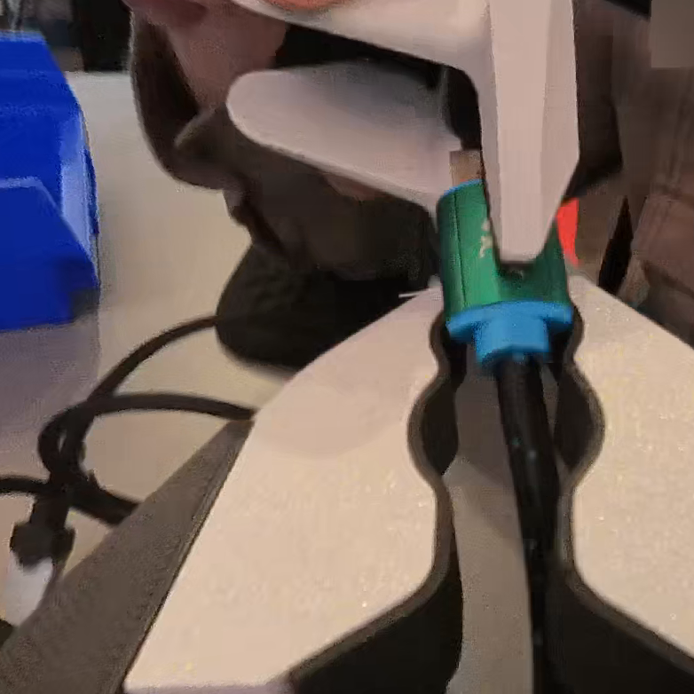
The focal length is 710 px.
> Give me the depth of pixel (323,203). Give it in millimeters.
~344 millimeters.
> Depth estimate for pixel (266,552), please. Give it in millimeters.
~79 millimeters.
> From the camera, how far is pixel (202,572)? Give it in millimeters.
~78 millimeters.
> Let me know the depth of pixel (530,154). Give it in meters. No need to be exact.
~0.10 meters.
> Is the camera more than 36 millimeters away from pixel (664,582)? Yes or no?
Yes.
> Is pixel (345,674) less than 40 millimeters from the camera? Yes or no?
No.
